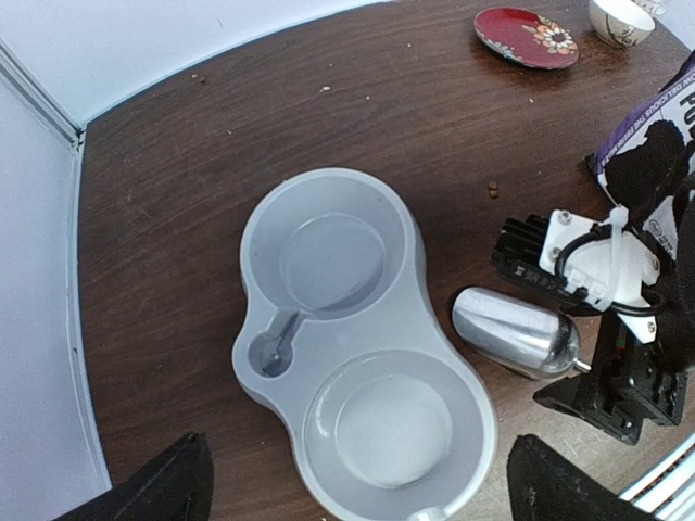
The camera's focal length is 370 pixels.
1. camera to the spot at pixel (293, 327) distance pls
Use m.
0.26 metres
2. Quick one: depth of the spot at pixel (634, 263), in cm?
15 centimetres
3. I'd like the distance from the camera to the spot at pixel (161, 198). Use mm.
372 millimetres
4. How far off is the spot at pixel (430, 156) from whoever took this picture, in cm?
36 centimetres
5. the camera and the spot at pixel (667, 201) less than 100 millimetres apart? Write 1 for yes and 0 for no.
0
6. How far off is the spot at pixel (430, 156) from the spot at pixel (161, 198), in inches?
12 inches
